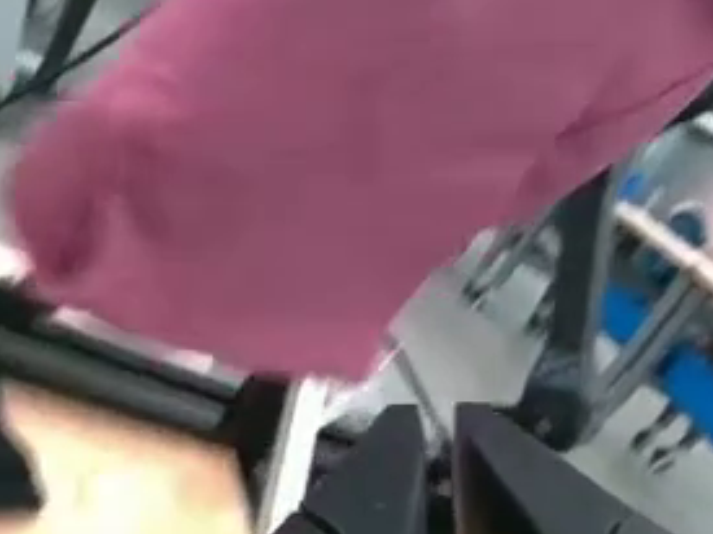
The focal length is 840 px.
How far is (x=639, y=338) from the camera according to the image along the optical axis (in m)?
4.03

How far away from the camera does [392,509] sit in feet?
0.24

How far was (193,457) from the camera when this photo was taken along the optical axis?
1.941 feet

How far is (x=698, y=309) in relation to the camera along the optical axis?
4058mm

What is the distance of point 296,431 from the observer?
0.57 meters

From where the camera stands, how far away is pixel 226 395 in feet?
2.12

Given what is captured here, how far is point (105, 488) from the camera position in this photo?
1.668ft

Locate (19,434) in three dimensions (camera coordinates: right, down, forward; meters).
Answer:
(-0.204, 0.101, 0.504)

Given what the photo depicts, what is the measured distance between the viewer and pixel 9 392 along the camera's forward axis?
20.99 inches

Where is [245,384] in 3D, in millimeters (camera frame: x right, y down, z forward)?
(-83, 88, 625)

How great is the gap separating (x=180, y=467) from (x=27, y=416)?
0.354 ft

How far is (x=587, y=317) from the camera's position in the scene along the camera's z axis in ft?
2.44

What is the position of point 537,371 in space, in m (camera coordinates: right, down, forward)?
(0.156, 0.091, 0.723)

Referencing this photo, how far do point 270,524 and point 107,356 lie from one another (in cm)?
17.0
